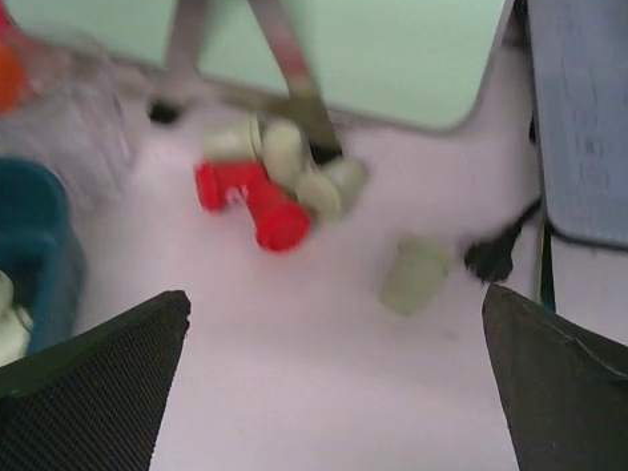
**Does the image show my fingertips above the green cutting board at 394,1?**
No.

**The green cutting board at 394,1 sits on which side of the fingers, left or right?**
Right!

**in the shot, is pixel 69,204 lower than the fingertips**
No.

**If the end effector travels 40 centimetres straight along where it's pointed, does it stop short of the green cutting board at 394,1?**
No.

